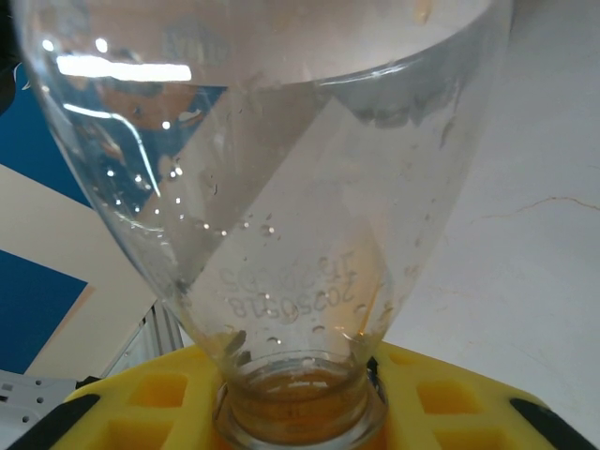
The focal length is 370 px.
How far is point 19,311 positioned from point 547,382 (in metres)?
0.72

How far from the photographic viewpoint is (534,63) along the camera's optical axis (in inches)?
13.98

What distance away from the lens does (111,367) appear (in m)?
0.70

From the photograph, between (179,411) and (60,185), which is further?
(60,185)

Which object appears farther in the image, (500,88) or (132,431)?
(500,88)

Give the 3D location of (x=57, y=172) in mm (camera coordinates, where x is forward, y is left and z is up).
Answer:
(542, 357, 79)

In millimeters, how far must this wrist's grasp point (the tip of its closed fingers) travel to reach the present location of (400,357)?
26

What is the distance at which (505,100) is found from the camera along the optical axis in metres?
0.36

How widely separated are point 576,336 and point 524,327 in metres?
0.03

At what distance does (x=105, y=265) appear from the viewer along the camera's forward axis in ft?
2.09

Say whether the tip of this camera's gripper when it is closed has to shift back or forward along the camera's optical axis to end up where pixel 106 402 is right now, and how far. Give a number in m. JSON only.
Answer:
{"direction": "back", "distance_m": 0.033}

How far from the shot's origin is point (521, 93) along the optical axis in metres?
0.35

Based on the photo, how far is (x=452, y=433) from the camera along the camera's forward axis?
0.194 ft

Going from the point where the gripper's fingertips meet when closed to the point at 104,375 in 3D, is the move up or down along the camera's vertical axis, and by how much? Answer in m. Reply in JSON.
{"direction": "down", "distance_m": 0.259}

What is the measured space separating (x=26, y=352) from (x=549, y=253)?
2.554 ft

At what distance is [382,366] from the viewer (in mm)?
76

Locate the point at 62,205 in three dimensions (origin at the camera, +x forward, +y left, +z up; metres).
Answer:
(0.565, 0.365, 0.030)

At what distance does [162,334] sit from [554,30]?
2.197ft

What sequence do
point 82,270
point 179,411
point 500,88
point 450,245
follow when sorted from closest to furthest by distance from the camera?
point 179,411 → point 450,245 → point 500,88 → point 82,270

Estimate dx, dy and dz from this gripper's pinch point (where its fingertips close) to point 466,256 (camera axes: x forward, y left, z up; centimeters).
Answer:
(21.5, -14.0, 0.7)

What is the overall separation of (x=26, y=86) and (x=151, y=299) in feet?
1.33

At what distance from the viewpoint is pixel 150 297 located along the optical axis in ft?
2.32

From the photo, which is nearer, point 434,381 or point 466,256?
point 434,381

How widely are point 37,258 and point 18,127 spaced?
0.680 feet

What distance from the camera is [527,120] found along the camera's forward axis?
33.1cm

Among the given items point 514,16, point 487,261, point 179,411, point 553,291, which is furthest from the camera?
point 514,16

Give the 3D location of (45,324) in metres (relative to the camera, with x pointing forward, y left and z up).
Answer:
(0.630, 0.437, -0.173)
